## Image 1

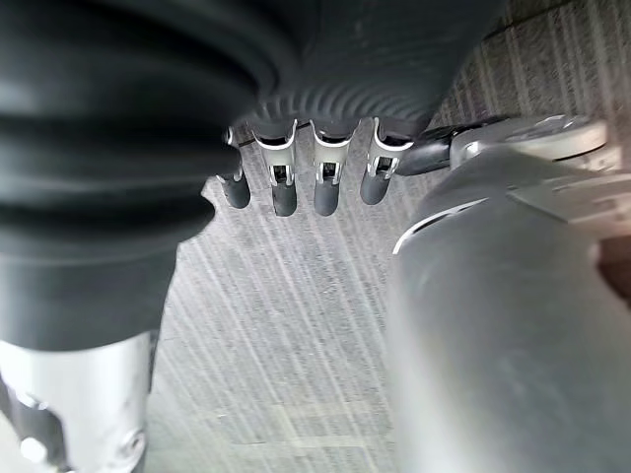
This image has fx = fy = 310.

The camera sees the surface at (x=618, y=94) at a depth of 46.9 cm.
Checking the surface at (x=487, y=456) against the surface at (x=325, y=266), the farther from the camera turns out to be the surface at (x=325, y=266).
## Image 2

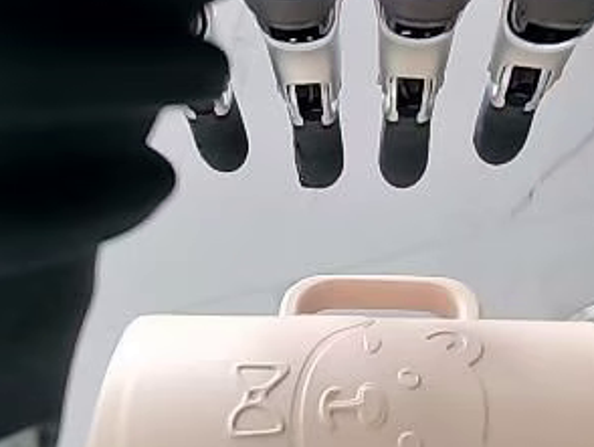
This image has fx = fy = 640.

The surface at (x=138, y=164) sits 7.0 cm from the camera.
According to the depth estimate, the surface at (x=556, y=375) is 13.6 cm from the camera.
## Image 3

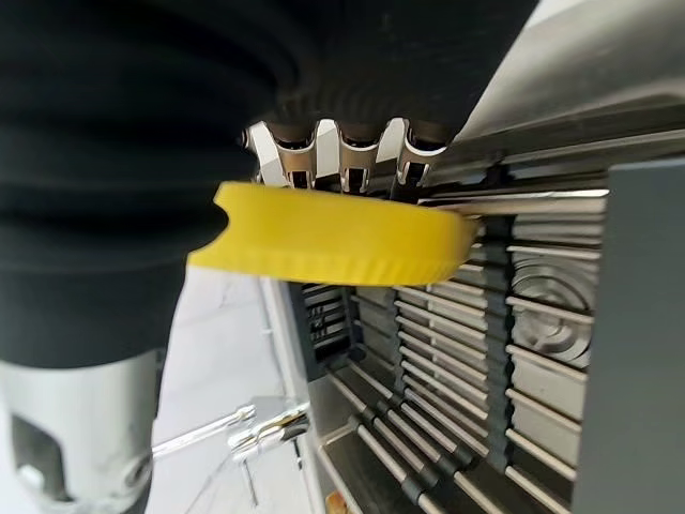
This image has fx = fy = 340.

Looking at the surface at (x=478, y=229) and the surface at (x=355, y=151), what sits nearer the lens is the surface at (x=355, y=151).
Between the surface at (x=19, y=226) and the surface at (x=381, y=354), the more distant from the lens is the surface at (x=381, y=354).
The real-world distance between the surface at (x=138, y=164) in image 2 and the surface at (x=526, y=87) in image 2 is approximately 11.8 cm.
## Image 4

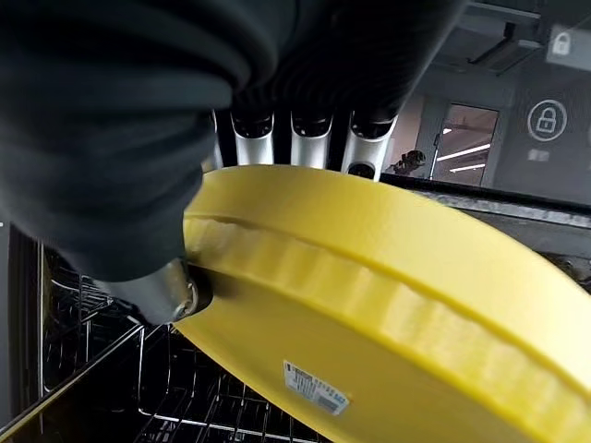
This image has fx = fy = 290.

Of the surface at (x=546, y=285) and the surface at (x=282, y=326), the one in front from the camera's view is the surface at (x=546, y=285).
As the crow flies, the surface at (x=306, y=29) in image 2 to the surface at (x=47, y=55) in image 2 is 7.5 cm.
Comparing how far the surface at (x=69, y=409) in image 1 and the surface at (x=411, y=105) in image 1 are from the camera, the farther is the surface at (x=411, y=105) in image 1.
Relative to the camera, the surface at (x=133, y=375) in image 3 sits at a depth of 6.3 cm.
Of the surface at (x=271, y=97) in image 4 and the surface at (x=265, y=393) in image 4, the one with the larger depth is the surface at (x=265, y=393) in image 4.
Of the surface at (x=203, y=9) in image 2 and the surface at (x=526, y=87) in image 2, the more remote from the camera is the surface at (x=526, y=87) in image 2.
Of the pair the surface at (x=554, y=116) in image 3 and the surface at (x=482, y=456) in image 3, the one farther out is the surface at (x=482, y=456) in image 3.
